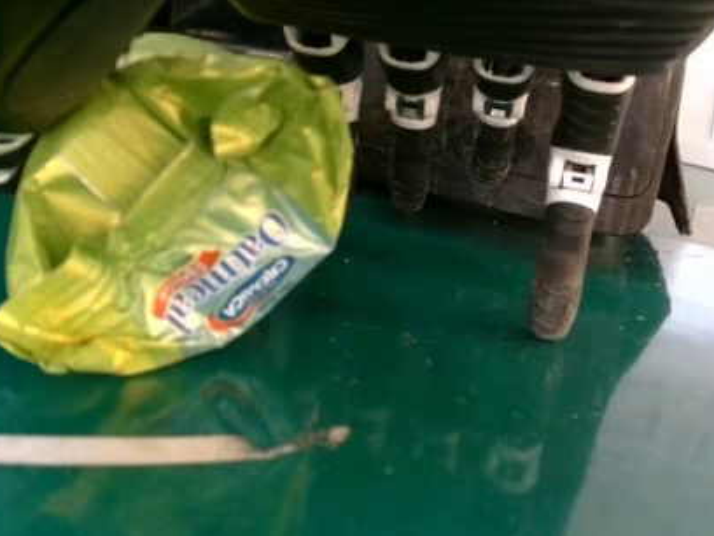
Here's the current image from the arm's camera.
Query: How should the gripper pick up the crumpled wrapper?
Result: Pinch a loose fold gently.
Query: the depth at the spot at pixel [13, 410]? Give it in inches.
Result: The spot at pixel [13, 410] is at a depth of 3.5 inches.
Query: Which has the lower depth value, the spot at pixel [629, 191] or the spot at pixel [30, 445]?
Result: Measured from the camera, the closer of the spot at pixel [629, 191] and the spot at pixel [30, 445] is the spot at pixel [30, 445].
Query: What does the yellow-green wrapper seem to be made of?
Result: It seems to be made of thin, shiny plastic film.
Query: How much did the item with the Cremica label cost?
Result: Can't tell from the photo.
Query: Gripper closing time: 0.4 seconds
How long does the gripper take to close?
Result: 0.4 seconds.
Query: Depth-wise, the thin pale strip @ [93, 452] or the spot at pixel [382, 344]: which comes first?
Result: For the thin pale strip @ [93, 452] versus the spot at pixel [382, 344], closer to the camera is the thin pale strip @ [93, 452].
